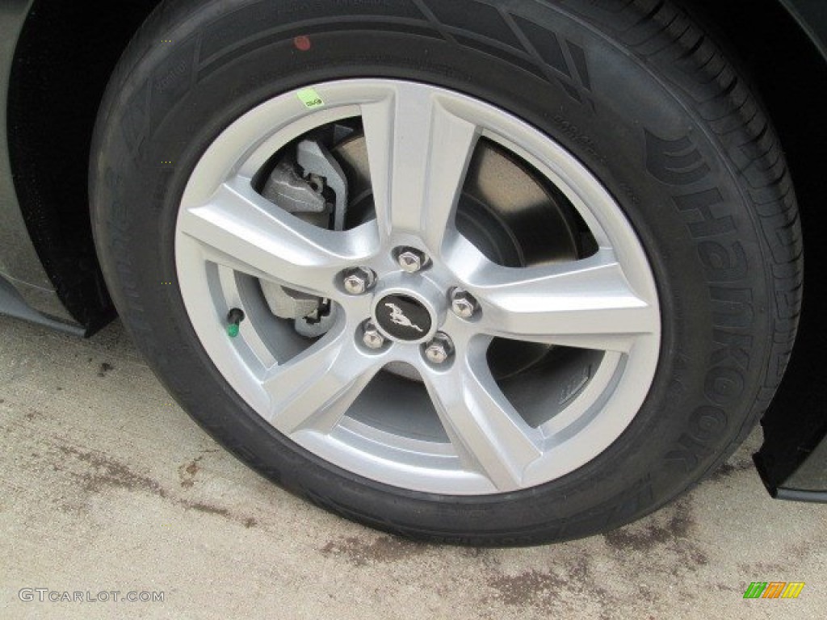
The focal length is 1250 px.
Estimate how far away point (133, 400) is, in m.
1.426
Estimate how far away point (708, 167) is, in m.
0.986
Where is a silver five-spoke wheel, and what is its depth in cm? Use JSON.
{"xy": [417, 287], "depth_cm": 113.3}
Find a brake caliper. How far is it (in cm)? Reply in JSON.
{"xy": [314, 209], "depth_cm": 118.1}
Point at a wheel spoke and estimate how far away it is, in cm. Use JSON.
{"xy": [270, 240], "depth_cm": 114.6}
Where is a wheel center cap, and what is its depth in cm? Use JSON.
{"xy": [404, 317], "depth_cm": 115.9}
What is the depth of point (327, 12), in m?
1.005
